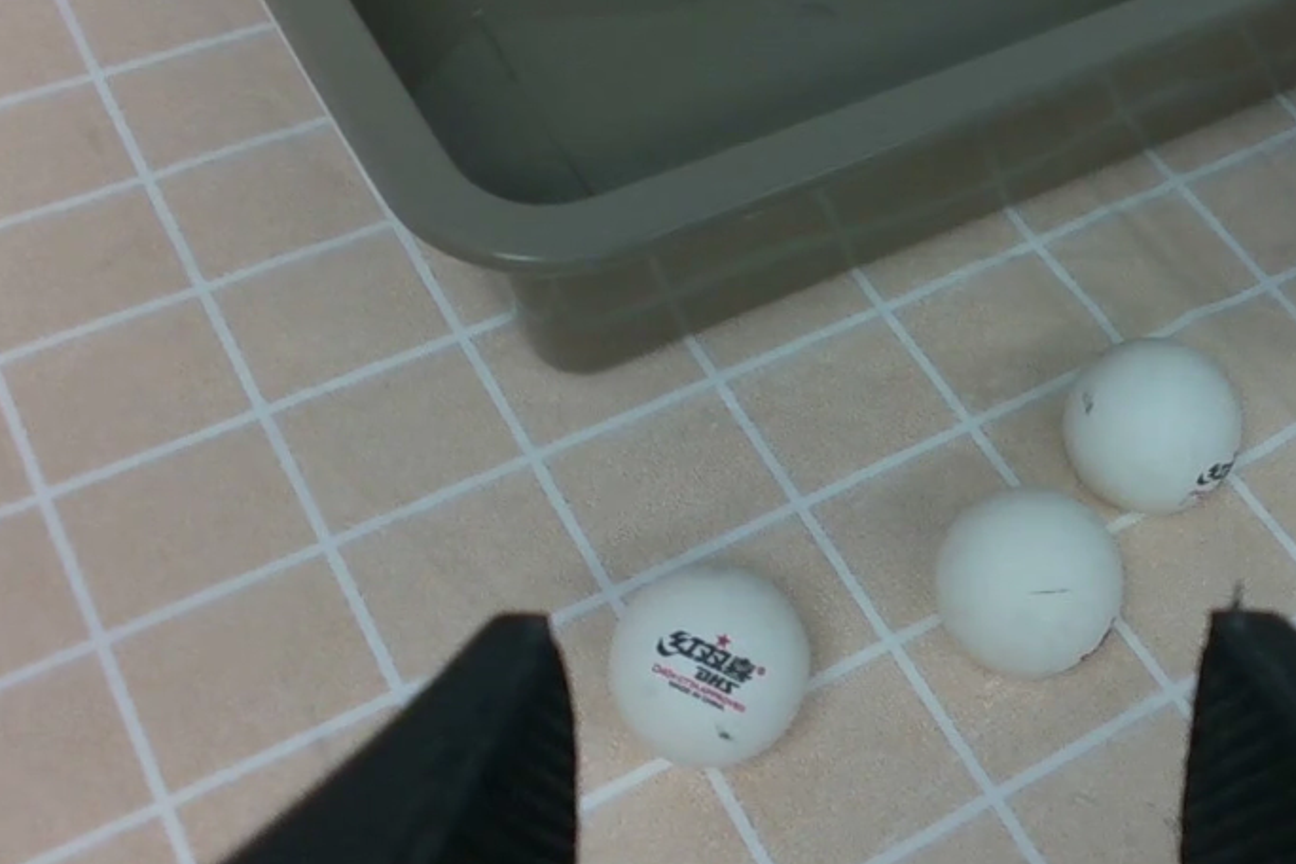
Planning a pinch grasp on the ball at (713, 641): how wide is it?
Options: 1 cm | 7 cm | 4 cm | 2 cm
4 cm

